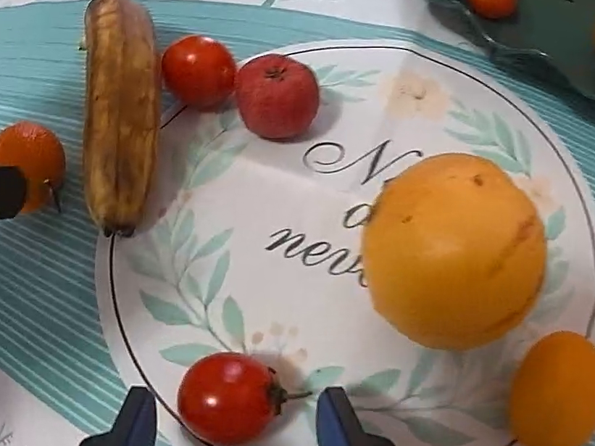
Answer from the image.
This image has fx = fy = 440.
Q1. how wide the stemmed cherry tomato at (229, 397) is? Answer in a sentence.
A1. Edge to edge, the stemmed cherry tomato at (229, 397) spans 2.8 cm.

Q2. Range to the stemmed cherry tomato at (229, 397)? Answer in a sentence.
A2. The estimated depth of the stemmed cherry tomato at (229, 397) from the camera is 11.7 cm.

